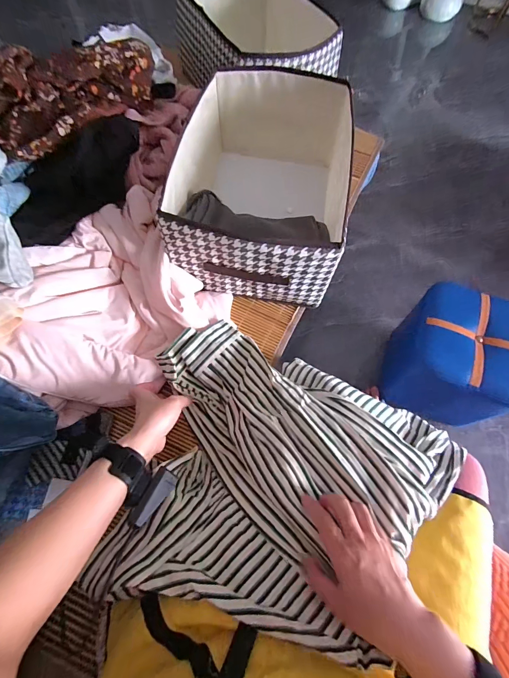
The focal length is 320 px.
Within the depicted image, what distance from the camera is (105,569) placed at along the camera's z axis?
388mm

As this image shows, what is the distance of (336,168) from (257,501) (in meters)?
0.711

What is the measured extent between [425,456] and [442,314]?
45.0 cm

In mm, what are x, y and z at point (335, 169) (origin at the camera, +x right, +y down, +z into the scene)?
(187, -394, 734)

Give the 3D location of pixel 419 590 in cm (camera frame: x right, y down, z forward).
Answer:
(20.6, 31.4, 39.5)

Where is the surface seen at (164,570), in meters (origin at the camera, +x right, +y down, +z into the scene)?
(-0.103, 0.266, 0.363)

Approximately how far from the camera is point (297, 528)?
387 millimetres

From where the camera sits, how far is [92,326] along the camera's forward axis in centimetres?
52.1

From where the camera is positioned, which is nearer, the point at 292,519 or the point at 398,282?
the point at 292,519

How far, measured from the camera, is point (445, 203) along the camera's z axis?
1.396 meters

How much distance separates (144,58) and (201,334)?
53.0cm

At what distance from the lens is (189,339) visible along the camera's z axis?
53.6 centimetres

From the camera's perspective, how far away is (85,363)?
501 millimetres

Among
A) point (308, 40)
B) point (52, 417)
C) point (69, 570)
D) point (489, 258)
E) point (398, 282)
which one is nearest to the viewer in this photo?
point (69, 570)

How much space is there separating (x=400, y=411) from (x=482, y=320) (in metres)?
0.417

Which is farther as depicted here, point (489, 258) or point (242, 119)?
point (489, 258)

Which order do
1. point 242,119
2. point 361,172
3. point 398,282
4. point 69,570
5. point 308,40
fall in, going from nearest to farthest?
point 69,570
point 242,119
point 361,172
point 308,40
point 398,282

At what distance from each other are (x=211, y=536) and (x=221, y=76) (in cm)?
81.5

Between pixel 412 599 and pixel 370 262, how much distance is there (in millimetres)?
1032

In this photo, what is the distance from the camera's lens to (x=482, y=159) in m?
1.345

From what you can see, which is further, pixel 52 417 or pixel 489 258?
pixel 489 258

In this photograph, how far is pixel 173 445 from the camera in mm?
515

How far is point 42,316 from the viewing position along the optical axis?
494 mm
